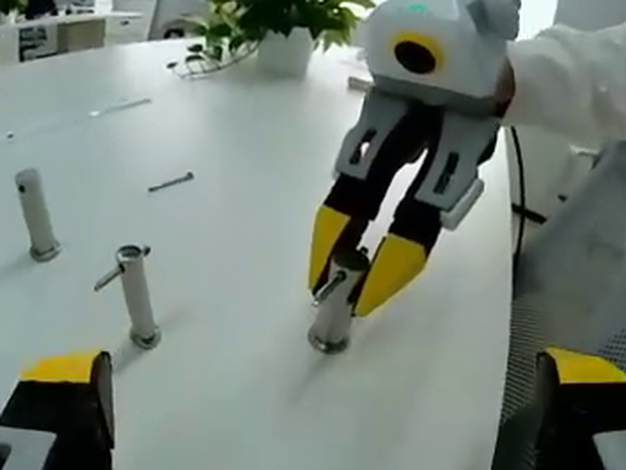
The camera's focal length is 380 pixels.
Input: Need to know if the spot at pixel (401, 185) is further from the camera than the sleeve at (614, 78). (Y/N)
Output: Y
Input: Which one is closer to the lens, the spot at pixel (410, 261) or the spot at pixel (318, 109), in this image? Answer in a sentence.
Output: It looks like the spot at pixel (410, 261) is nearer.
Input: Could you tell me how far apart the spot at pixel (602, 231) and the sleeve at (614, 78) really are? (Unit: mm) No need to be exact. Tell me briefly.
Output: Best guess: 127 mm.
Input: Distance of the spot at pixel (66, 151) from the lens? (Unit: mm) No need to be exact. Answer in a sentence.
Output: It's roughly 367 mm from the lens.
Input: Depth estimate for the spot at pixel (472, 313), please. (Unit: mm) No need to be exact. Answer in a sentence.
Output: That's 272 mm.
Input: Can you tell if the spot at pixel (602, 98) is closer to the camera than the spot at pixel (602, 231)? (Y/N)
Output: Y
Input: Estimate how far the spot at pixel (602, 98) lies from the spot at pixel (318, 109) in the physical scene. (Unit: mm) No need to be exact. Answer in a sentence.
Output: The distance is about 517 mm.
Input: Distance, the spot at pixel (66, 151) to the spot at pixel (401, 185)? (Unit: mm) No need to be exact. Answer in a sentence.
Output: My estimate is 410 mm.
